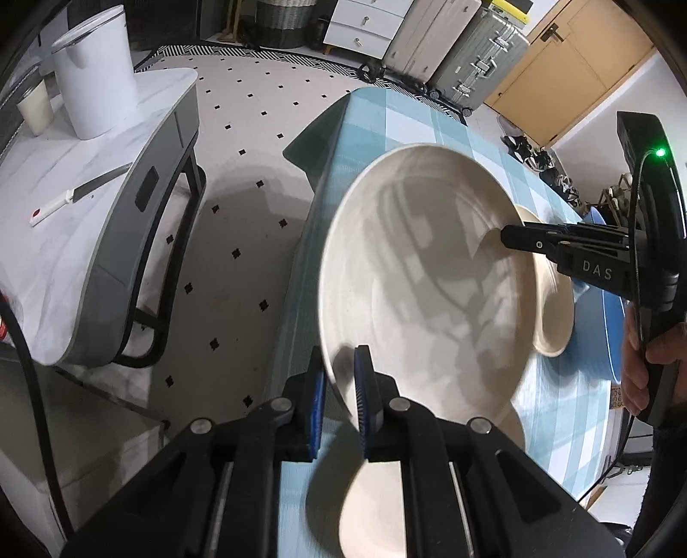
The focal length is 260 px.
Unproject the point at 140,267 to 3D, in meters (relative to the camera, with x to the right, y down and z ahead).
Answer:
(-0.340, -0.030, 0.352)

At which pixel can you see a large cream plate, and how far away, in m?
(430,279), 0.165 m

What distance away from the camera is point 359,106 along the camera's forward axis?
280mm

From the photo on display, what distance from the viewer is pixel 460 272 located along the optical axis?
0.174 m

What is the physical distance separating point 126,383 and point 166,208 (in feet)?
1.542

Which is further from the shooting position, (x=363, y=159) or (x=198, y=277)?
(x=198, y=277)

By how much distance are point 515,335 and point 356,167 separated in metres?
0.210

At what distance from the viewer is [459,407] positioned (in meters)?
0.150

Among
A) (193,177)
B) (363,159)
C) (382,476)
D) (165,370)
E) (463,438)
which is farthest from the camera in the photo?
(193,177)

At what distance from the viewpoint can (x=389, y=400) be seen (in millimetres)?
80

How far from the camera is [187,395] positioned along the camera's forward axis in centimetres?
48.6

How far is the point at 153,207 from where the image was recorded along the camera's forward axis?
366 mm

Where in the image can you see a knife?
(77, 198)

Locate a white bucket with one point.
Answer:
[95, 86]

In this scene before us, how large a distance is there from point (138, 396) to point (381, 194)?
65.9 centimetres

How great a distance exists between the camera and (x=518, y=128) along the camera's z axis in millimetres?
1612

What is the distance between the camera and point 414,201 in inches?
6.12

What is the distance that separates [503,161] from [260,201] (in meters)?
0.598

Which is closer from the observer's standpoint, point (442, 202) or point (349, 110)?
point (442, 202)

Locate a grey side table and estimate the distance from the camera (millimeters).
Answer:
(142,223), 337 millimeters

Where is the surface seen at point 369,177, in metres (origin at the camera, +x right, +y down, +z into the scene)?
(0.015, -0.055, 0.127)
